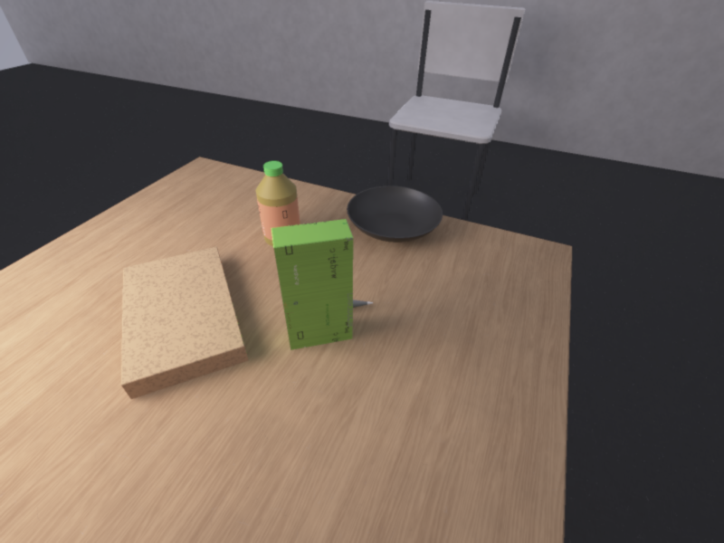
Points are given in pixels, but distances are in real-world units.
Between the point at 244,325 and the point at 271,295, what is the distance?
0.069 metres

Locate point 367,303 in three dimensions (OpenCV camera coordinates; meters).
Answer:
(0.009, 0.050, 0.594)

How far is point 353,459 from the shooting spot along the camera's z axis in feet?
1.400

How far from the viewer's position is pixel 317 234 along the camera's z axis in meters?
0.434

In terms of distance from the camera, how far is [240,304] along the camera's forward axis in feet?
1.966

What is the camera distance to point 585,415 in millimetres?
1145

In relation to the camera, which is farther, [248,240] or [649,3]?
[649,3]

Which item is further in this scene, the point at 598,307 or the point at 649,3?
the point at 649,3

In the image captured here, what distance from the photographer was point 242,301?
0.604 m

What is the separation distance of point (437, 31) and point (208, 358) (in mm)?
1797

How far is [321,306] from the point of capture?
493 mm

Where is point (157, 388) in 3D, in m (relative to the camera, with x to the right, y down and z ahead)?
(-0.257, 0.147, 0.481)

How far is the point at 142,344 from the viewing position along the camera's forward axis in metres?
0.498

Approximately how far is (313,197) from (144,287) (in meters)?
0.394

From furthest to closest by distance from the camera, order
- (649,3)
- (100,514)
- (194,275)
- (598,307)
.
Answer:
1. (649,3)
2. (598,307)
3. (194,275)
4. (100,514)

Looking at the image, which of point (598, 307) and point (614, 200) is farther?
point (614, 200)

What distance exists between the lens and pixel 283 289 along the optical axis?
0.458 meters

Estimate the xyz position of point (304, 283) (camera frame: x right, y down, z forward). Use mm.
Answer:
(-69, 15, 460)

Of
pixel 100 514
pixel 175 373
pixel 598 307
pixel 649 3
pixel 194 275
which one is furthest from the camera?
pixel 649 3

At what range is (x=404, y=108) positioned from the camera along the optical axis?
1784 mm

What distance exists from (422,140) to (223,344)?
244.3 cm

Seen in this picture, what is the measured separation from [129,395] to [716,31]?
9.537 feet

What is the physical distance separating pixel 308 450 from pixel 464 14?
185.2 cm
